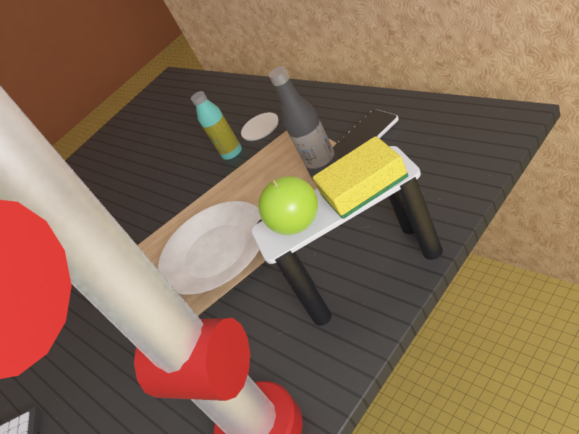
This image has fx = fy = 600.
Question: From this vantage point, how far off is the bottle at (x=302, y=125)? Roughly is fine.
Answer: Approx. 40in.

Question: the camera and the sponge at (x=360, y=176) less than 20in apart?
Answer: No.

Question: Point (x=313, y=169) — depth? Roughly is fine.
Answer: Approx. 43in.

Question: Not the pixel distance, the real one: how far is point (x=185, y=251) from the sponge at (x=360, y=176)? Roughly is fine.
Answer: Approx. 18in.

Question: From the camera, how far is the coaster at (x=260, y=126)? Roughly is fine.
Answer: Approx. 53in.

